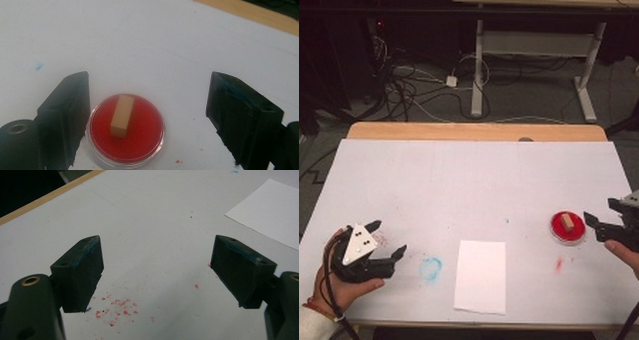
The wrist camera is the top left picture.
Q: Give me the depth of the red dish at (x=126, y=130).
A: About 19.5 centimeters from the camera.
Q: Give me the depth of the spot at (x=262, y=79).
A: About 30.8 centimeters from the camera.
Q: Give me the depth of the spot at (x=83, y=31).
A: About 30.9 centimeters from the camera.
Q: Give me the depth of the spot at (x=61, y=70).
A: About 26.2 centimeters from the camera.
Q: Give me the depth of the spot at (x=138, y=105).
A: About 23.4 centimeters from the camera.
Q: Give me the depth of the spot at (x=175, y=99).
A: About 26.5 centimeters from the camera.
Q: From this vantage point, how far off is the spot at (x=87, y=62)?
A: Looks like 27.6 centimeters.
